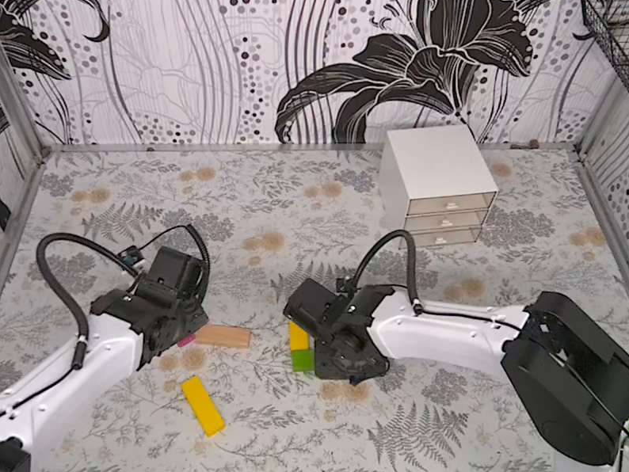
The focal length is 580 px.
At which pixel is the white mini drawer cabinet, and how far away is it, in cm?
(439, 190), 98.0 cm
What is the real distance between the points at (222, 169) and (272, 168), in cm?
10.4
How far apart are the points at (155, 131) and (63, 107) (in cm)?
19.0
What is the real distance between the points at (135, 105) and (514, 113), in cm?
79.1
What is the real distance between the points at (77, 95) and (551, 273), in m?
0.971
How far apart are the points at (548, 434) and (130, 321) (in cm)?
41.2
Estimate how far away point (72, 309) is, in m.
0.594
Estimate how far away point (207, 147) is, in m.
1.278
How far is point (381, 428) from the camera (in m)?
0.864
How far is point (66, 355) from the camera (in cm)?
53.3
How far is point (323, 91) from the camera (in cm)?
117.9
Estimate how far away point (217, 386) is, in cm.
91.0
